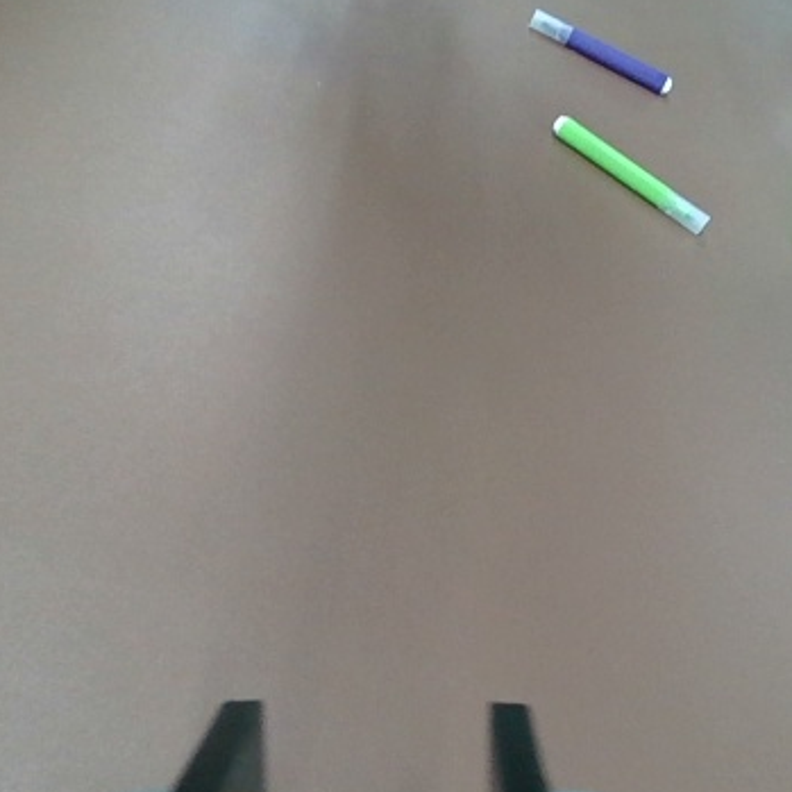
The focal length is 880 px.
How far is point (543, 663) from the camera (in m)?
0.352
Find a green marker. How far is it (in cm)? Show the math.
Location: (611, 159)
Edges: (557, 123), (704, 226)
Apparent size = √((704 − 557)² + (226 − 123)²) = 179 px
Actual size ≈ 12.0 cm
Distance = focal length × actual size ÷ apparent size = 880 × 12.0 ÷ 179 = 59.0 cm
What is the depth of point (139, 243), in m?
0.417
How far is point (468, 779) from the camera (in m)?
0.313
